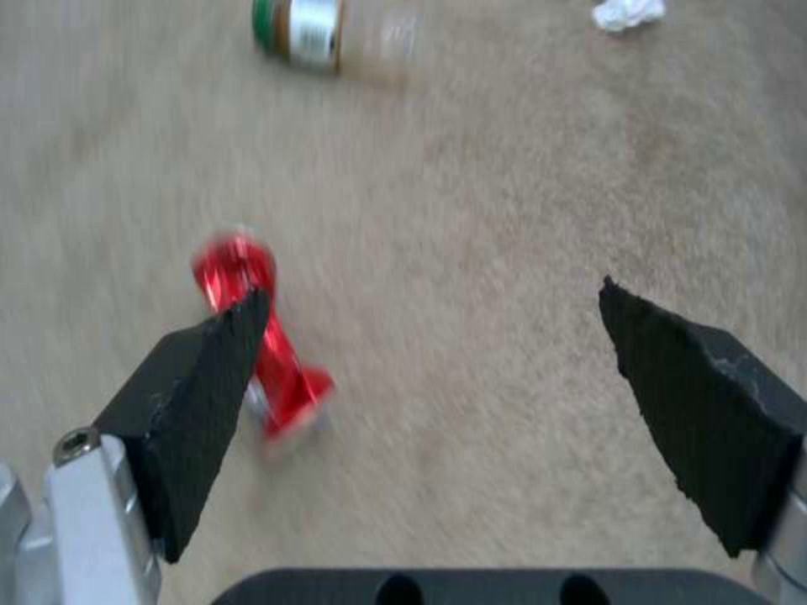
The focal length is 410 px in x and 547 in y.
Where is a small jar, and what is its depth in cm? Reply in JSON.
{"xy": [336, 34], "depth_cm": 41.0}
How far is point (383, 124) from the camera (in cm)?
42.5
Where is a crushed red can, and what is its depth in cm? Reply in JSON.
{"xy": [273, 362], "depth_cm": 25.2}
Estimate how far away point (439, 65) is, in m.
0.480
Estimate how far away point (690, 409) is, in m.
0.090
